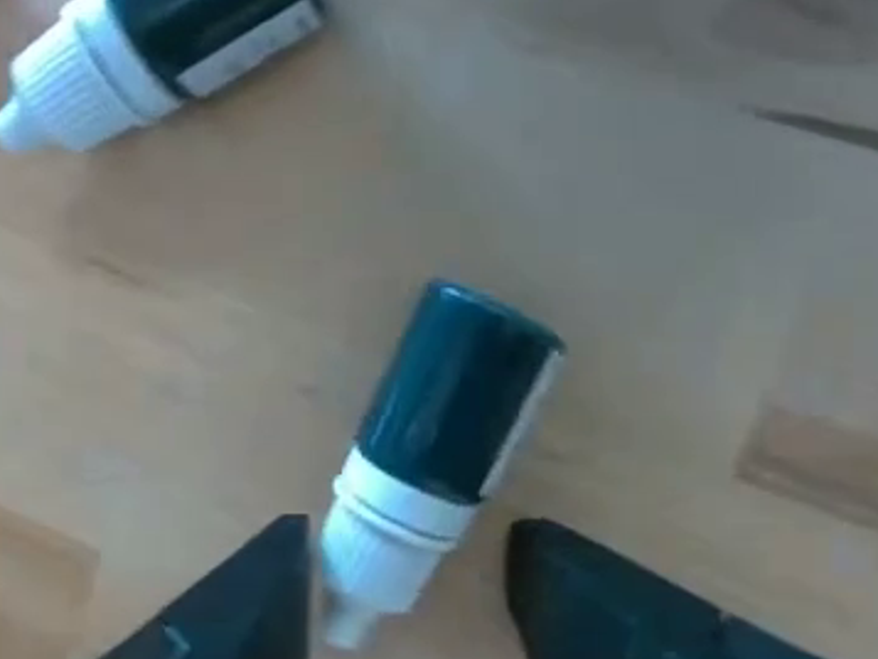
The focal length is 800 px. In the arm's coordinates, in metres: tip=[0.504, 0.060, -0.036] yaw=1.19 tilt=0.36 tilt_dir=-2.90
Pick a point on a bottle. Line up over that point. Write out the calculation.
Bottle: pixel (478, 360)
Spot straight below the gripper: (438, 561)
Offset right in the image ≈ 0.005 m
Offset up in the image ≈ 0.027 m
Image right, in the arm's axes = (cos(yaw), sin(yaw)) = (cos(1.19), sin(1.19)) = (0.372, 0.928)
Image up, in the arm's axes = (-sin(yaw), cos(yaw)) = (-0.928, 0.372)
Move = offset right * image right + offset up * image up = 0.005 * (0.372, 0.928) + 0.027 * (-0.928, 0.372) = (-0.023, 0.015) m
Goal = tip + move = (0.504, 0.060) + (-0.023, 0.015) = (0.481, 0.075) m
Distance to move = sqrt((-0.023)^2 + 0.015^2) = 0.027 m
Lined up before the move (within 0.02 m)? 0.027 >= 0.02, so no
